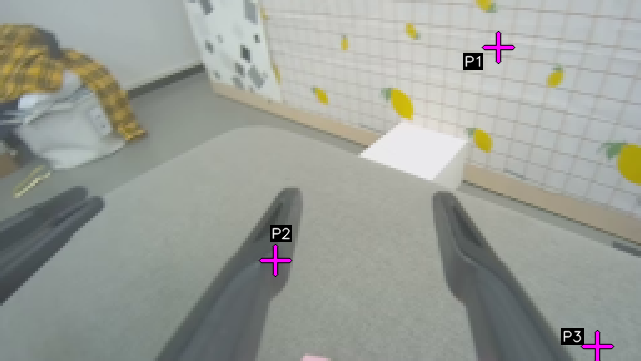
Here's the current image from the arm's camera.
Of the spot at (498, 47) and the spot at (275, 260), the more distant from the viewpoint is the spot at (498, 47).
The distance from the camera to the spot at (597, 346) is 23.8 centimeters.
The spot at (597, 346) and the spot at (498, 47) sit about 65.8 centimeters from each other.
